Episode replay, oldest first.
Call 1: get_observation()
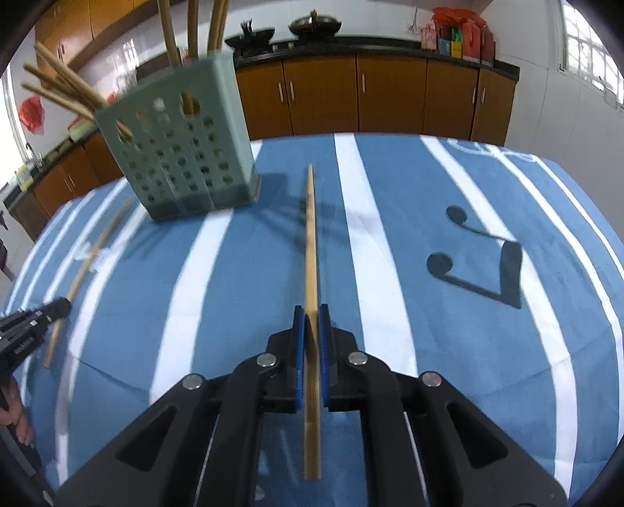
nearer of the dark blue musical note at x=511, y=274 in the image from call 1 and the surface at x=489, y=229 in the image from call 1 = dark blue musical note at x=511, y=274 in the image from call 1
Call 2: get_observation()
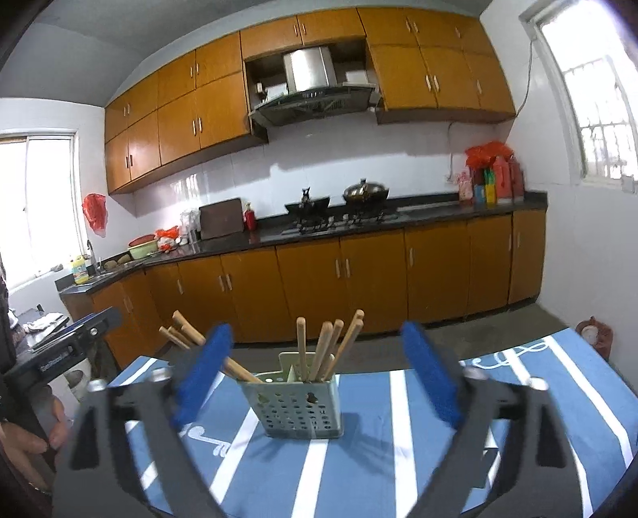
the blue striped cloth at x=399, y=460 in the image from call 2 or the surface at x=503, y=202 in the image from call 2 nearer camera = blue striped cloth at x=399, y=460 in the image from call 2
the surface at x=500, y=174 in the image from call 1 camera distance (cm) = 23.8
